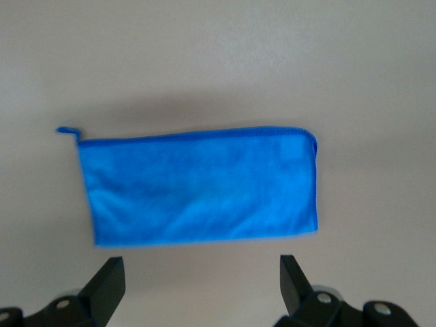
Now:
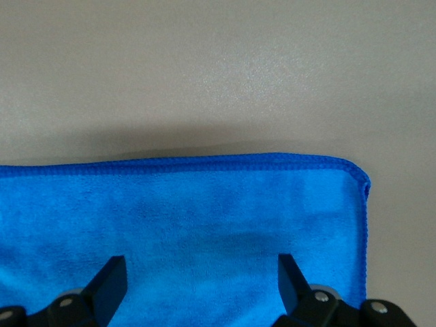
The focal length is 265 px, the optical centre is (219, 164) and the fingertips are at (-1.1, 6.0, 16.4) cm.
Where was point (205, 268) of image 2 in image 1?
[226, 192]
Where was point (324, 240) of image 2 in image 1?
[292, 175]
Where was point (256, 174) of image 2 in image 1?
[254, 138]
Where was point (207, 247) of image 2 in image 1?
[227, 180]
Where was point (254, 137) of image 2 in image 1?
[254, 109]
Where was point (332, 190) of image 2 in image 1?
[297, 146]
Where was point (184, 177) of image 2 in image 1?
[213, 141]
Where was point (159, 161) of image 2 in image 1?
[199, 133]
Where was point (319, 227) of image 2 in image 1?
[289, 167]
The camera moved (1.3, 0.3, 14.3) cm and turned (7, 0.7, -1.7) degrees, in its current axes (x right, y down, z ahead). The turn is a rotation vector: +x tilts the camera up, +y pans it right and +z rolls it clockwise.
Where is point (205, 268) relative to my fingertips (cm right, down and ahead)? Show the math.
In image 1: (226, 192)
Lens distortion: small
Without the rotation = (226, 192) rotated by (-7, -0.7, 1.7) degrees = (222, 225)
Disparity in y = 225 - 268 = -43 px
Pixels from centre = 225 - 164 = 61 px
Depth = (focal length * move down - pixels from centre * move ahead) / disparity = (265 * 0.3 - 61 * 14.3) / (-43) = (79.5 - 872.3) / (-43) = -792.8 / (-43) = 18.4 cm
Right of the camera = (x - centre x) * depth / focal length = (205 - 219) * 18.4 / 265 = -1.0 cm
Down from the camera = (y - centre y) * depth / focal length = (268 - 164) * 18.4 / 265 = 7.2 cm
Offset = (right, down, depth) - fingertips = (-1.0, 7.2, 18.4) - (-1.1, 6.0, 16.4) = (0.1, 1.2, 2.0) cm
Would the fingertips close on that exact spot? no
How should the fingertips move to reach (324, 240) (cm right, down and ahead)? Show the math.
In image 1: (292, 175)
Lens distortion: small
Without the rotation = (292, 175) rotated by (-7, -0.7, 1.7) degrees = (289, 210)
Disparity in x = 289 - 324 = -35 px
Pixels from centre = 289 - 219 = 70 px
Depth = (focal length * move right - pixels from centre * move ahead) / disparity = (265 * 1.3 - 70 * 14.3) / (-35) = (344.5 - 1001) / (-35) = -656.5 / (-35) = 18.8 cm
Right of the camera = (x - centre x) * depth / focal length = (324 - 219) * 18.8 / 265 = 7.4 cm
Down from the camera = (y - centre y) * depth / focal length = (240 - 164) * 18.8 / 265 = 5.4 cm
Offset = (right, down, depth) - fingertips = (7.4, 5.4, 18.8) - (-1.1, 6.0, 16.4) = (8.5, -0.6, 2.4) cm
Would the fingertips close on that exact spot? no
